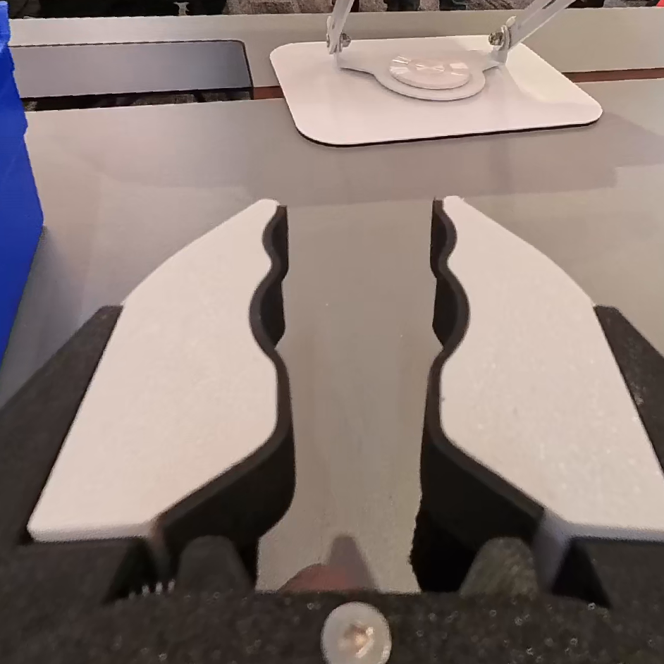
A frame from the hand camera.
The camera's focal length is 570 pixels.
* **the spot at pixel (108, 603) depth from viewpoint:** 0.062 m
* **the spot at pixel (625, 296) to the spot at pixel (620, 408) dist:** 0.213 m
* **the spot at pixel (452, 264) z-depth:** 0.100 m
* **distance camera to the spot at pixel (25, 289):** 0.258 m
